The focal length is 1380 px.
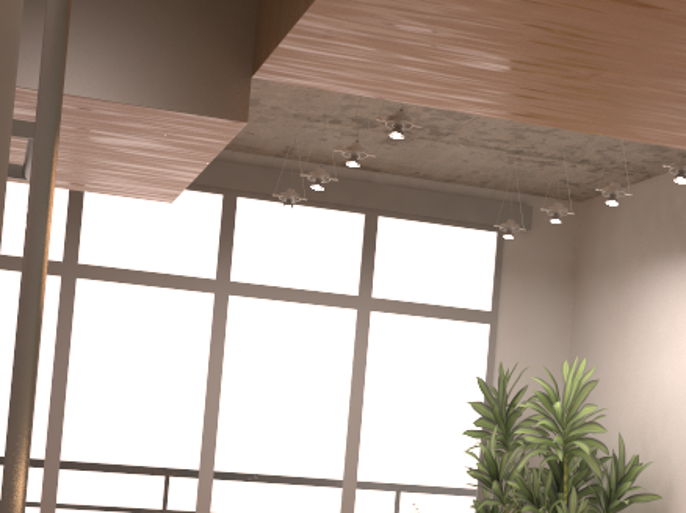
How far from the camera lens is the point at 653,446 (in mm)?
8797

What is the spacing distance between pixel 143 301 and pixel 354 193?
5.50 feet

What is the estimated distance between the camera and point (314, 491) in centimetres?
972

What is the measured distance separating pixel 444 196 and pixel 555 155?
4.49 ft

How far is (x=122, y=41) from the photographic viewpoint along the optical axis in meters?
5.26

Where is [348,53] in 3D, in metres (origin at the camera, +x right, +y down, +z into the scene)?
(0.03, -0.70, 4.91)

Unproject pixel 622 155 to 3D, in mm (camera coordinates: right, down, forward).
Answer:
(1778, -643, 8767)

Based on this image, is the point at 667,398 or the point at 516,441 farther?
the point at 516,441

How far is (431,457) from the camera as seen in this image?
9967mm

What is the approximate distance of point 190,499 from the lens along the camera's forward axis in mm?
9509

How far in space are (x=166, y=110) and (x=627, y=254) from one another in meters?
5.05

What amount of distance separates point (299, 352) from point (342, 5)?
5.62m

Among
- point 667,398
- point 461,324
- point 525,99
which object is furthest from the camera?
point 461,324

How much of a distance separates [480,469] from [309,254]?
1963mm

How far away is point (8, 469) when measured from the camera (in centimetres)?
141

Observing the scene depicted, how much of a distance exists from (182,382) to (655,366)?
10.6 ft

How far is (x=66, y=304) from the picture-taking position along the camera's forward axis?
9.44 meters

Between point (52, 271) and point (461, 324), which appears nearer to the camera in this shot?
point (52, 271)

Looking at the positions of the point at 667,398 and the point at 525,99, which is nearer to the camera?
the point at 525,99

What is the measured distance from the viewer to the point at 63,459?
9.34 m

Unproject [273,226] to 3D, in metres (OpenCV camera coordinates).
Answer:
(-0.48, -0.21, 9.86)

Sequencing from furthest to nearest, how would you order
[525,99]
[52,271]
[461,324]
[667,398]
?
1. [461,324]
2. [52,271]
3. [667,398]
4. [525,99]

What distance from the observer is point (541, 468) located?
866 cm
